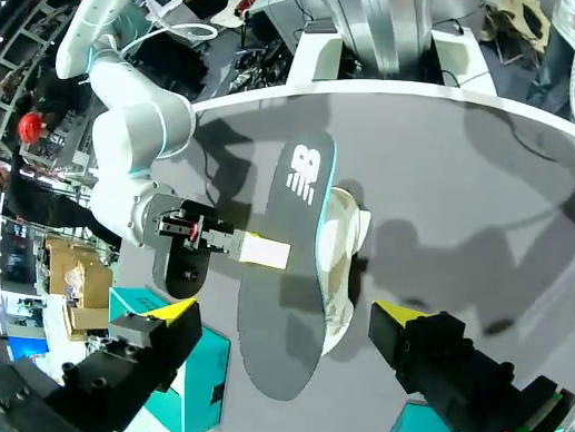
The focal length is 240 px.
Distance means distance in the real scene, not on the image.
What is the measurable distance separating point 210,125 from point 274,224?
56.9cm

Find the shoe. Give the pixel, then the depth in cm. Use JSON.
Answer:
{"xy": [341, 245], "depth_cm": 31.5}

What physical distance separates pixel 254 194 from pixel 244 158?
0.343ft

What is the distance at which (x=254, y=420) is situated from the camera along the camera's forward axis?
402 mm

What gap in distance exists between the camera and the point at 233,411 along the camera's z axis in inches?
16.90

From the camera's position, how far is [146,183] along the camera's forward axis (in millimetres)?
275

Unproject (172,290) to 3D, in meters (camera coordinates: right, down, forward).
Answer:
(-0.128, 0.082, 0.232)

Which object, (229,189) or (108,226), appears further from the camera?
(229,189)

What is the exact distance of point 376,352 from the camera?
0.34 meters

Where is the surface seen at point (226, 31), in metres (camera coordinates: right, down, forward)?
(-0.783, -2.291, 2.198)

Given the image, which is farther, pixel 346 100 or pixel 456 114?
pixel 346 100

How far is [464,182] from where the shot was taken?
338 millimetres

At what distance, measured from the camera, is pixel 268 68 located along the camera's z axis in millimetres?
1524

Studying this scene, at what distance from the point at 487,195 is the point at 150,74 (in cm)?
280.7

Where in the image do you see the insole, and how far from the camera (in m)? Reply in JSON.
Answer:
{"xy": [293, 210], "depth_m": 0.212}

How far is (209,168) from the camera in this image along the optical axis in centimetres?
60.9

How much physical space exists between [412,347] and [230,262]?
483 mm

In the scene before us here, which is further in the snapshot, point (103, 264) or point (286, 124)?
point (103, 264)

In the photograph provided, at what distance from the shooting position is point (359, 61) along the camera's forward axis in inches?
28.97
